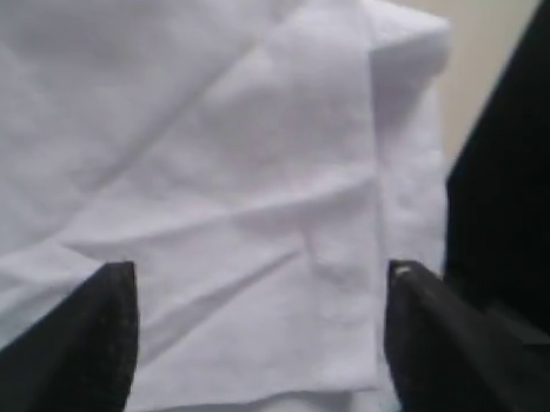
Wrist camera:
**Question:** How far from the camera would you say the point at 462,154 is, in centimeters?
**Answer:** 21.0 cm, roughly.

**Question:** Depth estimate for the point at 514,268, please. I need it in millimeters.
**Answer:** The camera is 220 mm from the point at 514,268.

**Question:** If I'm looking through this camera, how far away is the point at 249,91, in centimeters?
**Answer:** It's about 20.0 cm away.

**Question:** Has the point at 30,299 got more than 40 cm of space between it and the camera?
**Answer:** No.

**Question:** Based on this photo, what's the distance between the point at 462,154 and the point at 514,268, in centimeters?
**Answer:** It comes to 4.7 cm.

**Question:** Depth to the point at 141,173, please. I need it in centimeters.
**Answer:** Roughly 20.1 cm from the viewpoint.

